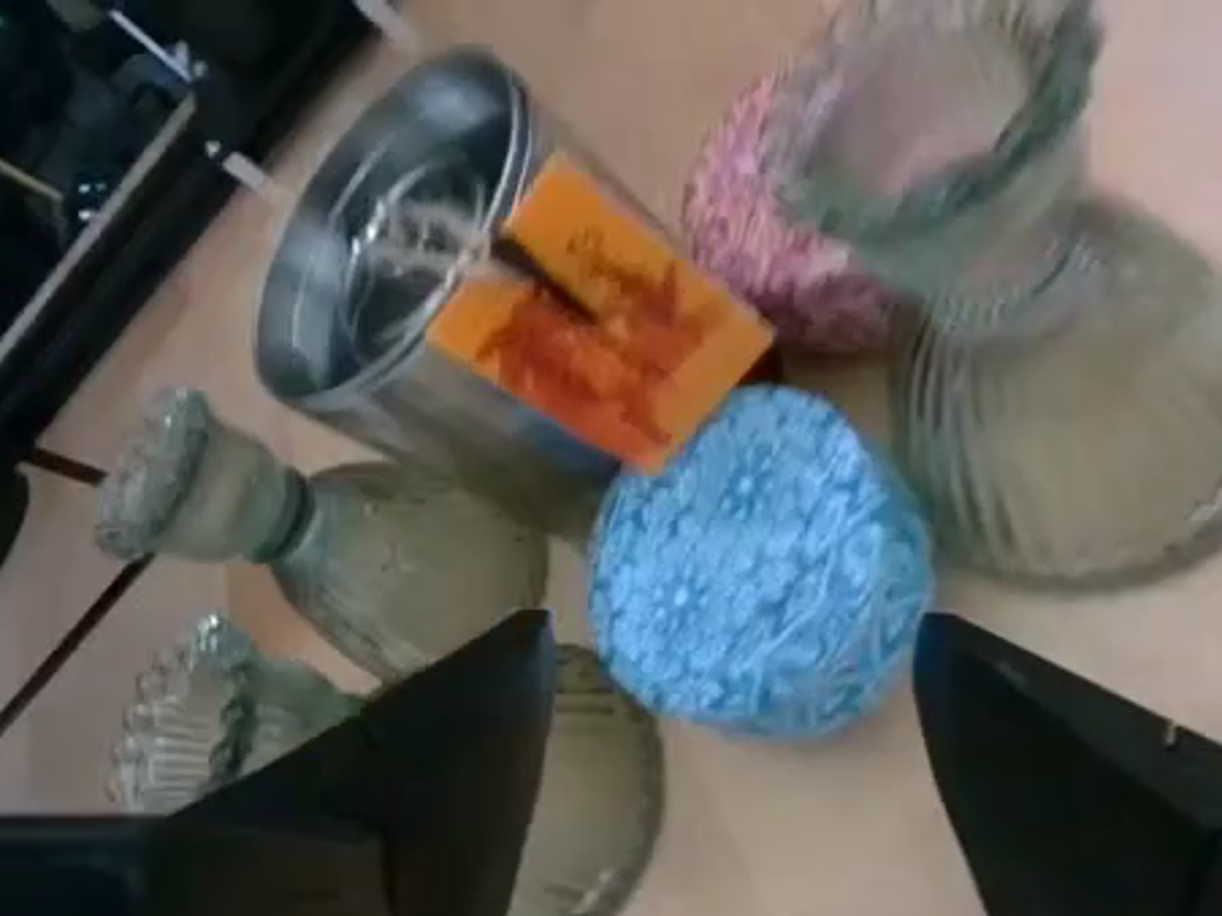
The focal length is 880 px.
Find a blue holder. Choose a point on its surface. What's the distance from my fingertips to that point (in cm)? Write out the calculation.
Where the fingertips would meet: pixel (731, 649), depth ~ 11.0 cm
Blue holder: pixel (757, 554), depth ~ 15.3 cm
Forward = object depth - fingertip depth = 15.3 - 11.0 = 4.3 cm
Right of the fingertips ~ 0.8 cm
Down from the fingertips ~ -0.9 cm
Straight-line distance = sqrt(forward**2 + right**2 + down**2) = sqrt(4.3**2 + 0.8**2 + (-0.9)**2) = 4.5 cm
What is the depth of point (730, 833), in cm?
18.0
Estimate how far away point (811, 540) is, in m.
0.148
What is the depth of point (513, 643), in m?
0.093
